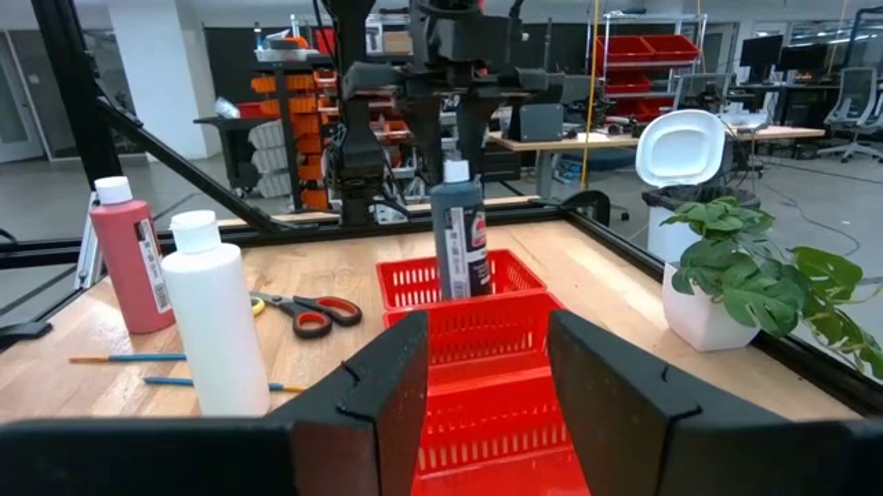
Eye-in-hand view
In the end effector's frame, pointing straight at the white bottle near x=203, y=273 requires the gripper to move down.
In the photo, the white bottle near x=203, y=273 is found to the left of the gripper.
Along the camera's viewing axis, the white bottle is 289 mm out.
